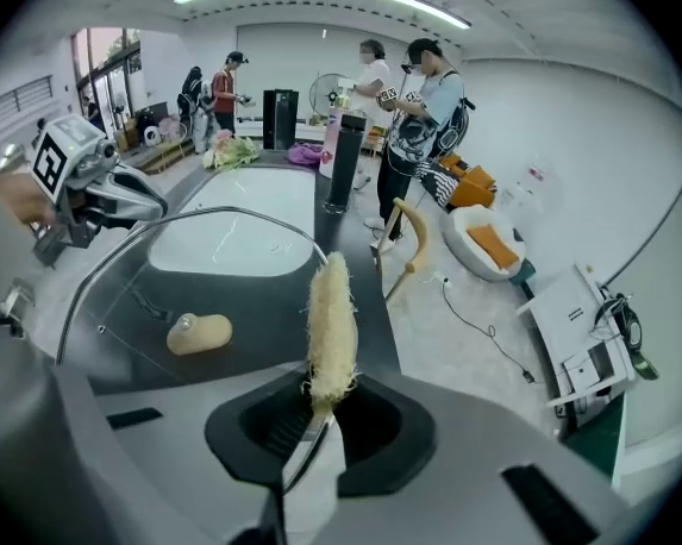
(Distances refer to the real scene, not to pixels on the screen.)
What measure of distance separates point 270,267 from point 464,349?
141.0 cm

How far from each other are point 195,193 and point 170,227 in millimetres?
154

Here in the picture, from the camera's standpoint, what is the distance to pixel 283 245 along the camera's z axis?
0.273m

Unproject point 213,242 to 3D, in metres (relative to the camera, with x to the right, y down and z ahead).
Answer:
(-0.207, -0.050, 0.251)

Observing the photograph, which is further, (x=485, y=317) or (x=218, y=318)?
(x=485, y=317)

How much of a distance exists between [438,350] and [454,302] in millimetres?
480

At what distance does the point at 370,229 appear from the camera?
1.781 m

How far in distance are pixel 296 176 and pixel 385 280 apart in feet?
3.462

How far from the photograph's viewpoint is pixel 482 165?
234.7 cm

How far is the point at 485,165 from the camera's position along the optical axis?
230.1 cm

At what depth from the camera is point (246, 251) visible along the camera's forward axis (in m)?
0.250

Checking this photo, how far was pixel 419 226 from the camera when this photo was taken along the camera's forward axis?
0.559 m

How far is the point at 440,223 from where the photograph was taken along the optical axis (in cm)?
217.0

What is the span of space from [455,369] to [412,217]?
3.403 ft

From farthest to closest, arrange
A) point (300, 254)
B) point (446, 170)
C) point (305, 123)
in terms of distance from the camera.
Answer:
point (305, 123) > point (446, 170) > point (300, 254)

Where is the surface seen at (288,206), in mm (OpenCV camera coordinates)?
(-112, -143, 363)

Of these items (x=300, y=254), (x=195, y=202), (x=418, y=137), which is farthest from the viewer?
(x=418, y=137)

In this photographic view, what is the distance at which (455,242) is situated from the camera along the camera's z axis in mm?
1734

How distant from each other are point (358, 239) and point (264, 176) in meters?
0.349

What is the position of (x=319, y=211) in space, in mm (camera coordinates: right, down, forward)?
(-43, -125, 352)

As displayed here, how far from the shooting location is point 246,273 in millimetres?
224

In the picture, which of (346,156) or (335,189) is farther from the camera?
(335,189)
